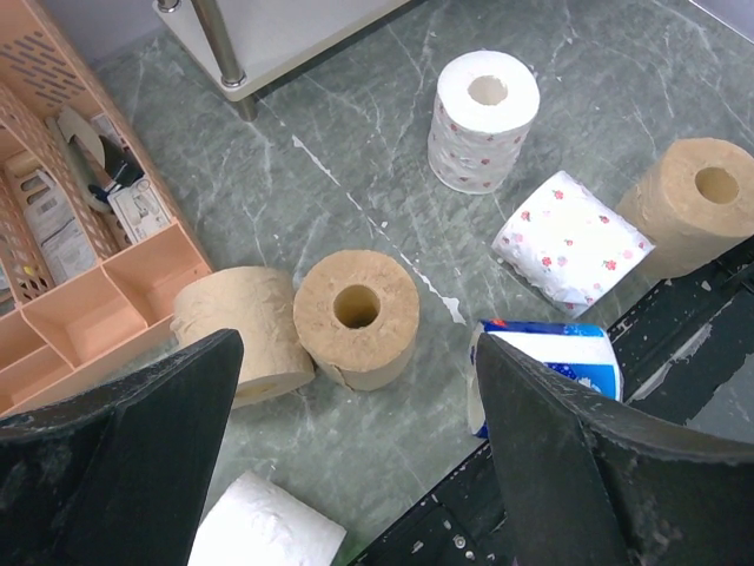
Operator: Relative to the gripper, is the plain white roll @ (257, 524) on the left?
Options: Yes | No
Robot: Yes
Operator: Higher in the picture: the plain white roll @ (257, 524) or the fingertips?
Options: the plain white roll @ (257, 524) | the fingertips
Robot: the fingertips
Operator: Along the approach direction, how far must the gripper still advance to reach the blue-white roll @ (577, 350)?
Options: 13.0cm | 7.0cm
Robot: 13.0cm
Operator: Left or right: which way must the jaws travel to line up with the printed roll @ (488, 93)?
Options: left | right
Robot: right
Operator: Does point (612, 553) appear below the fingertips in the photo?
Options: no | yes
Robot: yes
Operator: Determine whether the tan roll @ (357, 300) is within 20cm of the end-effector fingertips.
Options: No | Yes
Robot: No
